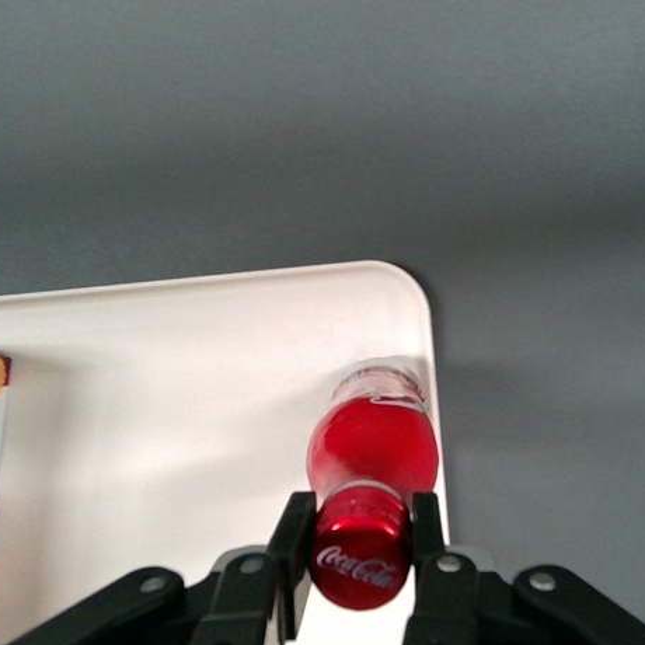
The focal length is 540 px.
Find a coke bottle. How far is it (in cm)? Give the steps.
Position in the image: (373, 445)
Opposite edges: (311, 485), (432, 485)
Apparent span = 432 − 311 = 121 px
True span ≈ 4.1 cm
Depth = focal length × true span / apparent span = 540 × 4.1 / 121 = 18.3 cm
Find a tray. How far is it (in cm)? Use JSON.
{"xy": [170, 398], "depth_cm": 33.5}
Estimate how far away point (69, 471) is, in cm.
33.8
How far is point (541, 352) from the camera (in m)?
0.33
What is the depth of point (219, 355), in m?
0.33
